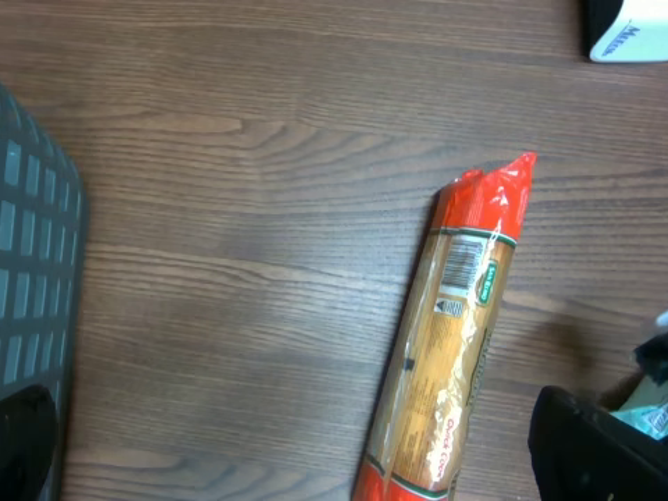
In which direction and by how much should the end effector translate sideways to align with the white barcode scanner located at (640, 29), in centimeters? Use signs: + is left. Answer: -28.0
How far must you still advance to be level with the white barcode scanner located at (640, 29), in centimeters? Answer: 32.4
From the gripper's perspective, how far above or below its aim is the white barcode scanner located at (640, 29), in centimeters? Use signs: + is down. Answer: -7.4
